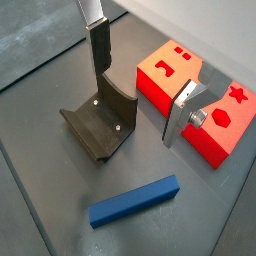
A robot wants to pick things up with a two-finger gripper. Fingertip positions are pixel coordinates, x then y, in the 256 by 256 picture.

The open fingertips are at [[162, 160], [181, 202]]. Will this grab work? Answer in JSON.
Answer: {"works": false, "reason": "off_balance"}

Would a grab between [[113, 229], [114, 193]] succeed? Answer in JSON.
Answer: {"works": true}

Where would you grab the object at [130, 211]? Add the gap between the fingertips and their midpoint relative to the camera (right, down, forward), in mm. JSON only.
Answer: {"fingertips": [[130, 187], [138, 220]], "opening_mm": 44, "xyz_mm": [16, 98, 269]}

